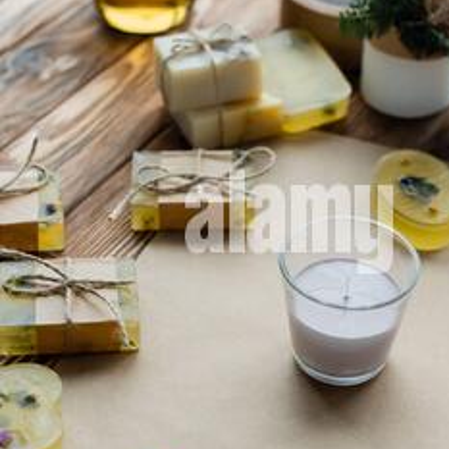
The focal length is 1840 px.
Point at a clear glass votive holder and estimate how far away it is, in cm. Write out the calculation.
Pixel: (345, 295)
Opposite edges: (334, 384), (357, 218)
Apparent span = √((357 − 334)² + (384 − 218)²) = 168 px
Physical span ≈ 8.9 cm
Depth = focal length × physical span / apparent span = 1840 × 8.9 / 168 = 97.5 cm
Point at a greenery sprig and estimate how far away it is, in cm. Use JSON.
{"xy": [392, 4], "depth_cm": 111.3}
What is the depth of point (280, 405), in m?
0.967
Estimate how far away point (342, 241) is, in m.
1.002
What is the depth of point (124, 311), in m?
0.984
